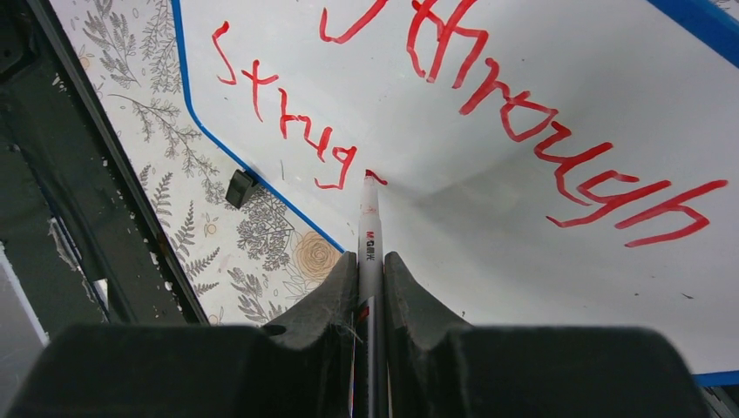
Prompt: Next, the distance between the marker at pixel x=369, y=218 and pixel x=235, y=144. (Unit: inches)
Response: Roughly 5 inches.

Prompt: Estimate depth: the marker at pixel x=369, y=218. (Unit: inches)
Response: Roughly 6 inches.

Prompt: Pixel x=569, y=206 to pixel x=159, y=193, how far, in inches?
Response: Roughly 12 inches.

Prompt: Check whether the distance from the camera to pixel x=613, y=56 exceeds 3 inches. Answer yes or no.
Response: Yes.

